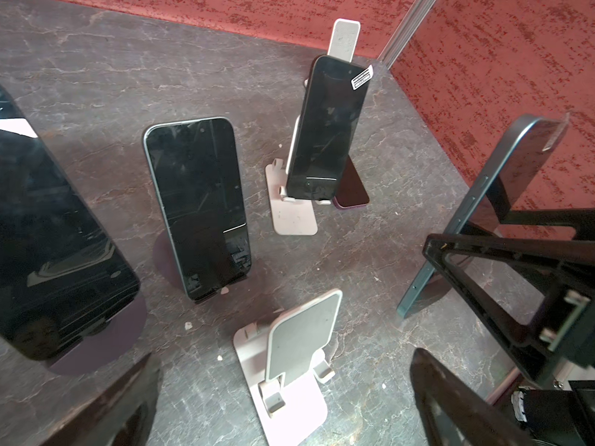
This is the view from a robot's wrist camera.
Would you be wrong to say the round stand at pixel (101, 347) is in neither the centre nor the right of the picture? No.
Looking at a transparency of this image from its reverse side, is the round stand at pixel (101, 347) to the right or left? Right.
